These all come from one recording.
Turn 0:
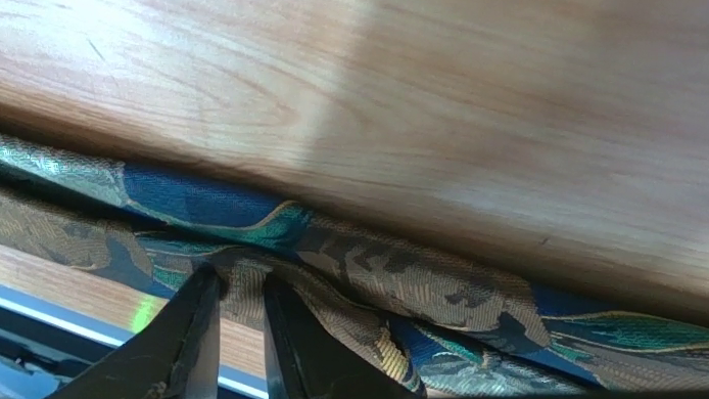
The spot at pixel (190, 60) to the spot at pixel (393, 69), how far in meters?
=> Roughly 0.029 meters
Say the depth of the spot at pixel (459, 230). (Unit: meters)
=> Roughly 0.113 meters
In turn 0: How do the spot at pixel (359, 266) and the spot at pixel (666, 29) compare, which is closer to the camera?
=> The spot at pixel (666, 29)
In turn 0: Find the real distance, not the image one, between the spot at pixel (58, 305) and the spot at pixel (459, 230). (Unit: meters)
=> Roughly 0.208 meters
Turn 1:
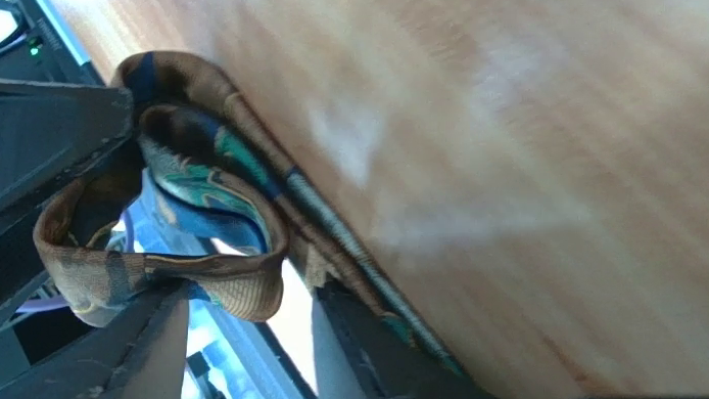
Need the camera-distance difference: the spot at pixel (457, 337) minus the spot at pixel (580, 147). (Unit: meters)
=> Roughly 0.051 meters
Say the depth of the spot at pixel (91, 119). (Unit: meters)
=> Roughly 0.138 meters
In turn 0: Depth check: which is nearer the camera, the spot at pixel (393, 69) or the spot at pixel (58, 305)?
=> The spot at pixel (393, 69)
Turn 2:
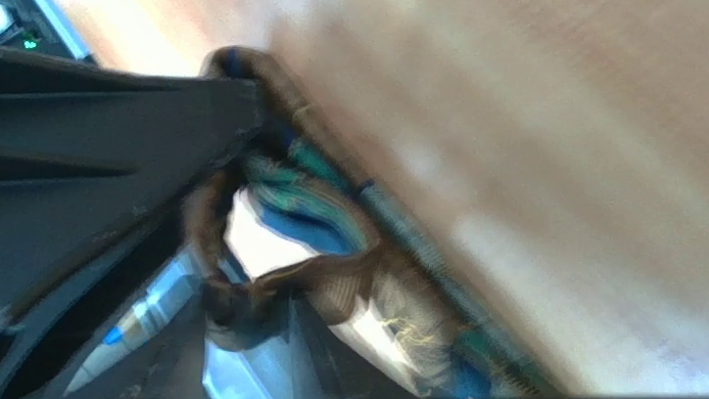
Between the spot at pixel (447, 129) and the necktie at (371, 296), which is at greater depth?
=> The necktie at (371, 296)
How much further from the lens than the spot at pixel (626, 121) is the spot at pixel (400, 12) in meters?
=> Roughly 0.025 meters
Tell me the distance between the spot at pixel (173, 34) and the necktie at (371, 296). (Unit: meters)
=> Roughly 0.123 meters
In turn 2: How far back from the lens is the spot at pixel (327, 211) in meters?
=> Roughly 0.154 meters
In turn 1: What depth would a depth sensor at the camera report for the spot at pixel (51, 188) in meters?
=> Roughly 0.131 meters
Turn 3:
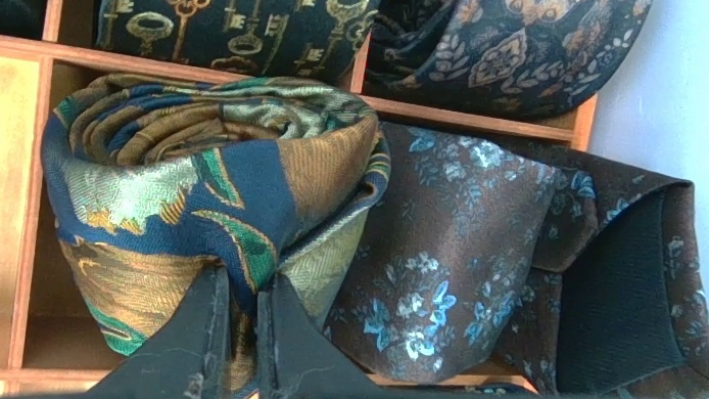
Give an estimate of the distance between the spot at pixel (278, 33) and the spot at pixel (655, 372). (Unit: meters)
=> Roughly 0.128 meters
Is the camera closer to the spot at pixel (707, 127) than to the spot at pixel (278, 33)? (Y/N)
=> N
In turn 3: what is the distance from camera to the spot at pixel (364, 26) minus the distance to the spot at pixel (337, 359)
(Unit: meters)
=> Roughly 0.081 meters
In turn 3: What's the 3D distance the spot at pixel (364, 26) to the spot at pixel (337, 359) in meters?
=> Roughly 0.105 meters
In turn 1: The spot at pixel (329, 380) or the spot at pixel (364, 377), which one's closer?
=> The spot at pixel (364, 377)
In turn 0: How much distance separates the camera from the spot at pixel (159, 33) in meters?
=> Roughly 0.088 meters
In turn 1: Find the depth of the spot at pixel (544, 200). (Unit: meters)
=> Roughly 0.078 meters
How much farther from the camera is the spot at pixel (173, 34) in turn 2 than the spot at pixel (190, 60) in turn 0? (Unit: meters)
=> 0.128 meters
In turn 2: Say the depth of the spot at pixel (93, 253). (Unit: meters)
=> Roughly 0.121 meters
